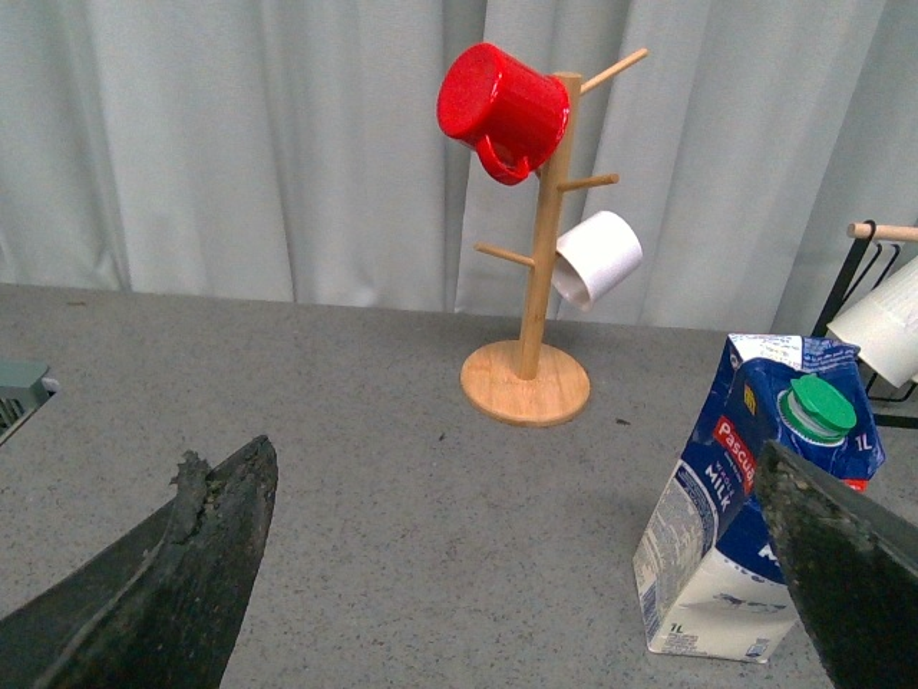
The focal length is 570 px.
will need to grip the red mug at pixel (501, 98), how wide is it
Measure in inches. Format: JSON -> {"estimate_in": 3.6}
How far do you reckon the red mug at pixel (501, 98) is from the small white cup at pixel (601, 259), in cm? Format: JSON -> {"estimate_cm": 18.1}
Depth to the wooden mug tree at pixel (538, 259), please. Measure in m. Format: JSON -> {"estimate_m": 0.499}
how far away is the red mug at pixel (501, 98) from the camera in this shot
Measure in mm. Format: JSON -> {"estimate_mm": 374}
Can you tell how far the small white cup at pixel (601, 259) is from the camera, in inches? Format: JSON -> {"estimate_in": 19.7}
